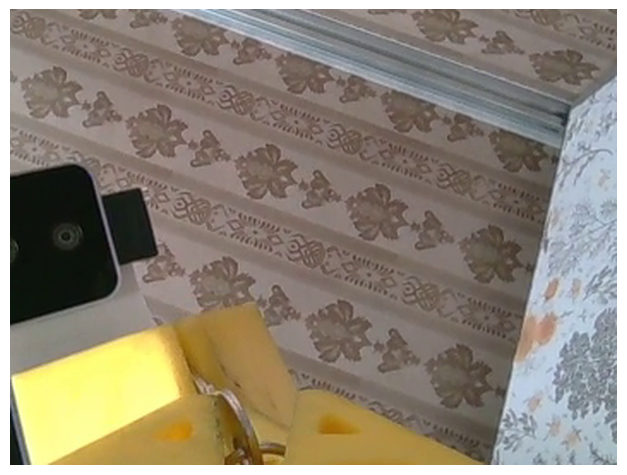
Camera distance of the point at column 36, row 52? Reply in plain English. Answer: The camera is 76.0 cm from the point at column 36, row 52.
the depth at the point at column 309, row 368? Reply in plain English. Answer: That's 73.2 cm.
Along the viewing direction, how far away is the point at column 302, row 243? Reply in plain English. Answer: About 76.0 cm from the camera.
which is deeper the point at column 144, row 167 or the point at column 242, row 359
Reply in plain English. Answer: Probably the point at column 144, row 167.
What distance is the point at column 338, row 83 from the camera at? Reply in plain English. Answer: Around 80.7 cm.
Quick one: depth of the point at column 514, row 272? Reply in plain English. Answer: It's about 78.8 cm away.
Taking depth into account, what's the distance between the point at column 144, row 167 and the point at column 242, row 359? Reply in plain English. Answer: About 66.7 cm.
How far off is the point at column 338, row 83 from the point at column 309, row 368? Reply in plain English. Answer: The distance is about 33.5 cm.
